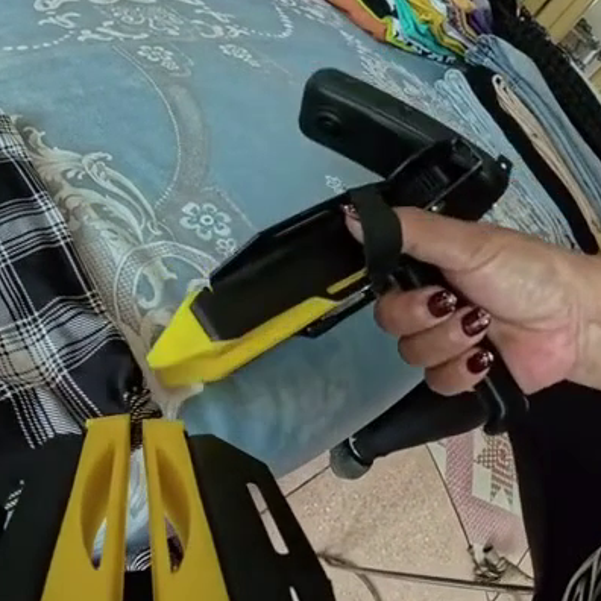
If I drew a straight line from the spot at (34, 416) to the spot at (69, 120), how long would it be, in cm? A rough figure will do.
33 cm

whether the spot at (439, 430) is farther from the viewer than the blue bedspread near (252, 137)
Yes

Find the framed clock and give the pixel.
I'd need a view that shows the framed clock, and this one doesn't.

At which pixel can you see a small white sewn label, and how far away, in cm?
I don't see a small white sewn label.

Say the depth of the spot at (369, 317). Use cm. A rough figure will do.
43 cm

